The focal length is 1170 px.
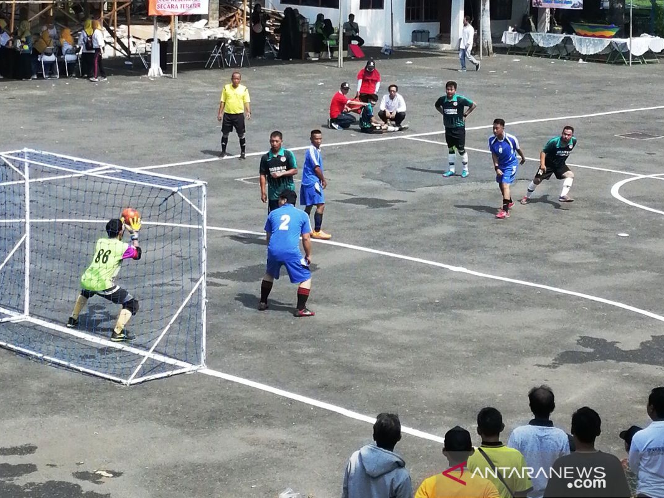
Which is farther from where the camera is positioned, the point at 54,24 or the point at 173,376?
the point at 54,24

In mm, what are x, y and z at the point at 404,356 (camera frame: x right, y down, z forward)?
(884, 1303, 14203)

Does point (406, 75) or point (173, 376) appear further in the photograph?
point (406, 75)

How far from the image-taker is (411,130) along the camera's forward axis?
1216 inches

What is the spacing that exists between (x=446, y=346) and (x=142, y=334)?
12.7 ft

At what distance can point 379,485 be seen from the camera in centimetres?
797

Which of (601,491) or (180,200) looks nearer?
(601,491)

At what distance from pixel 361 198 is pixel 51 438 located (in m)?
12.1

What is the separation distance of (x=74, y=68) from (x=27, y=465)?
30.2 m

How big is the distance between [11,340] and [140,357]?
5.94 feet

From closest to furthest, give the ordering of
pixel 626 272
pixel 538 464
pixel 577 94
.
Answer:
pixel 538 464 < pixel 626 272 < pixel 577 94

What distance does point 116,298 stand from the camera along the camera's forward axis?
14.4m

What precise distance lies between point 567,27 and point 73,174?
120ft

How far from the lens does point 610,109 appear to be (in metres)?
34.7

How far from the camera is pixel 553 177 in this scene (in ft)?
83.6

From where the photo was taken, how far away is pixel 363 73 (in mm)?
32040

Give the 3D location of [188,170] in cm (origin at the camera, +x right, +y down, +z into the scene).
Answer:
(-306, -168, 2494)

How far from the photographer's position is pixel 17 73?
3745cm

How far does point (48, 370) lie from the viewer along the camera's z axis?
13.6 meters

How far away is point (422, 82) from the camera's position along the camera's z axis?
130 feet

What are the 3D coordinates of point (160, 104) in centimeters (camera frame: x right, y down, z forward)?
(-493, -417, 3365)

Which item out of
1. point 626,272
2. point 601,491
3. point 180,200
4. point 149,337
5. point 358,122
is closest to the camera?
point 601,491

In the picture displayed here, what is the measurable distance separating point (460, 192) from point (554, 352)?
31.2 ft
